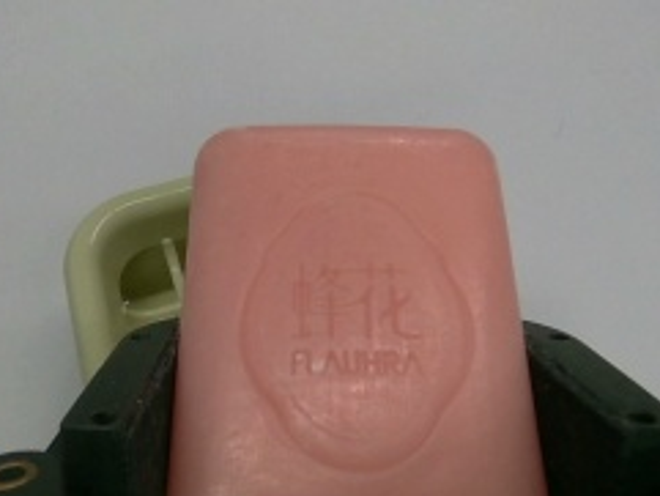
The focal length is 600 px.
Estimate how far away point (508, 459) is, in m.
0.074
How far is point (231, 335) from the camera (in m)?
0.077
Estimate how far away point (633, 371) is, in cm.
16.1
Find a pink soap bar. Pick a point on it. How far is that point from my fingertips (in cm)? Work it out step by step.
Where the fingertips would meet: pixel (330, 368), depth ≈ 11.4 cm
Pink soap bar: pixel (357, 486), depth ≈ 7.1 cm
Ahead = object depth - fingertip depth = 7.1 - 11.4 = -4.3 cm
Right of the fingertips ≈ 0.0 cm
Down from the fingertips ≈ 1.1 cm
Total distance = √(ahead² + right² + down²) = √((-4.3)² + 0.0² + 1.1²) = 4.4 cm
